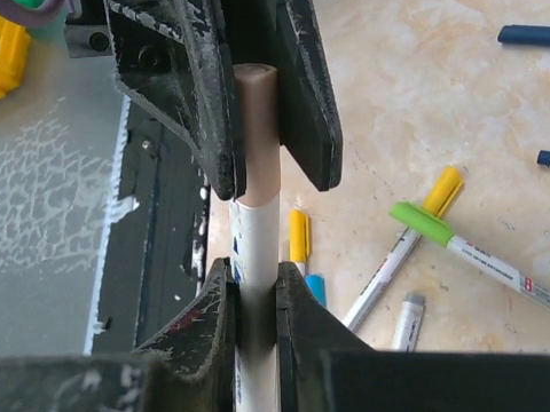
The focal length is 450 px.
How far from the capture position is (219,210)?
39.2 cm

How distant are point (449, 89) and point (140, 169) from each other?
300 millimetres

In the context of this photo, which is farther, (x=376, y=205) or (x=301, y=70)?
(x=376, y=205)

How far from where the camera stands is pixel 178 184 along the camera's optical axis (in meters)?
0.426

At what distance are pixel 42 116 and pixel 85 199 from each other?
0.637 feet

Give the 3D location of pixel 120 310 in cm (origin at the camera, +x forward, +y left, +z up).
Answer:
(40.1, 13.8, -9.4)

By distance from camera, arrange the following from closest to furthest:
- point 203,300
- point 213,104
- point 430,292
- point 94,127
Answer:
1. point 213,104
2. point 203,300
3. point 430,292
4. point 94,127

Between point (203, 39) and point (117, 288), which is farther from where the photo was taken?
point (117, 288)

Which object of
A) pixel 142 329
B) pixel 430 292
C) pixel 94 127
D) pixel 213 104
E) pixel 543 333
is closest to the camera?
pixel 213 104

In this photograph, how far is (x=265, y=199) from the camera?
0.112 m

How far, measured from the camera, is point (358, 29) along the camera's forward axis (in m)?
0.387

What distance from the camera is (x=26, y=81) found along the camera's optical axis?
0.661 m

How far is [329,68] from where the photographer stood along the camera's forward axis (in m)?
0.388

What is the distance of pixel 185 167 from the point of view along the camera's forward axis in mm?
430

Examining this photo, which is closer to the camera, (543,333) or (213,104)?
(213,104)

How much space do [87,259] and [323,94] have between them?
1.378 feet

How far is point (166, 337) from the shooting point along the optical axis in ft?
0.279

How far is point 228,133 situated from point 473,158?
10.22 inches

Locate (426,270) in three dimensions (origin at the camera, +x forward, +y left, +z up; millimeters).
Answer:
(286, -97, -41)

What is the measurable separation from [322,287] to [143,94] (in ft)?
0.727

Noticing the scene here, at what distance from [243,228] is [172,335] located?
0.039 m

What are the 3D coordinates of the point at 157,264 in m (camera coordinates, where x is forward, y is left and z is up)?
(0.403, 0.105, -0.053)

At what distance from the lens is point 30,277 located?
48.5cm
